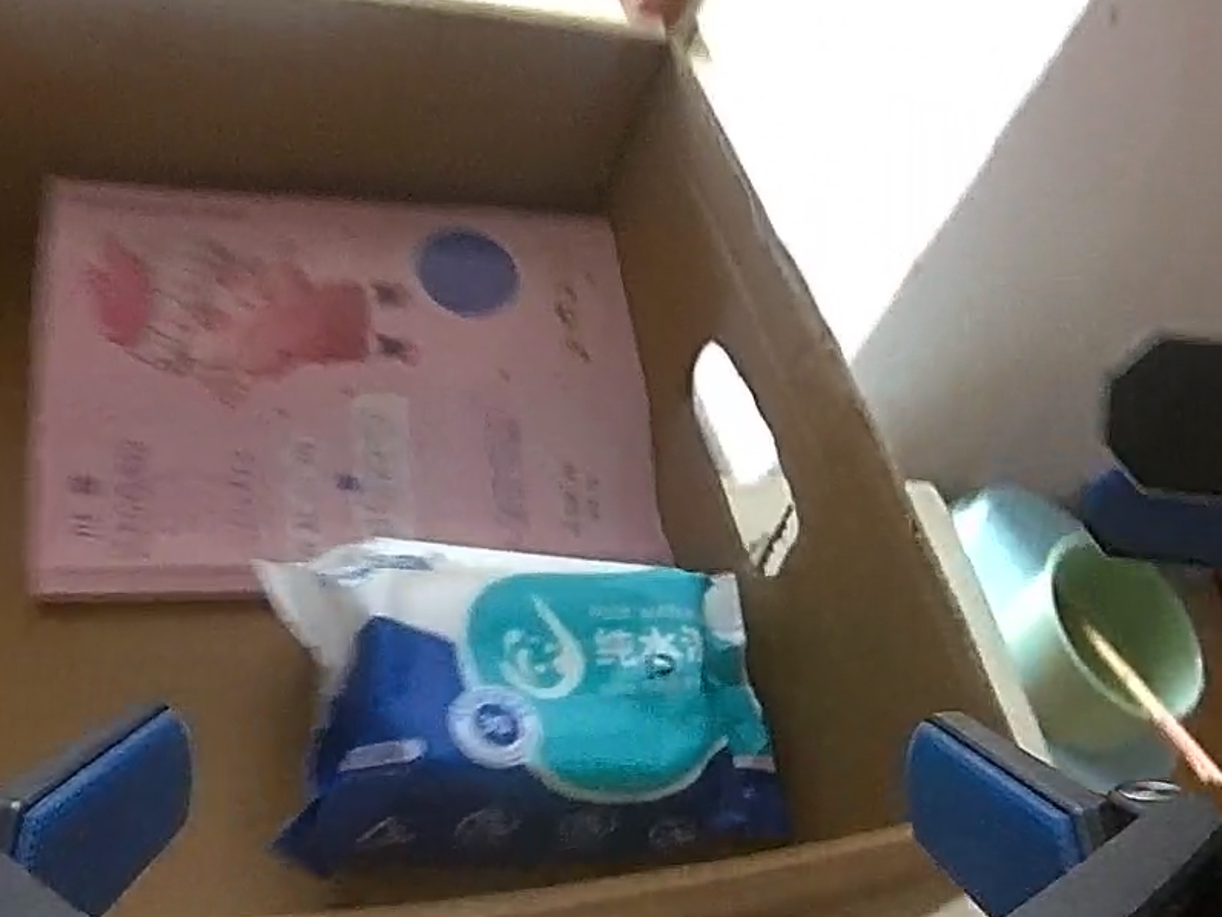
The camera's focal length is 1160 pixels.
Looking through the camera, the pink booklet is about 0.307 m away.
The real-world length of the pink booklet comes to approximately 0.178 m.
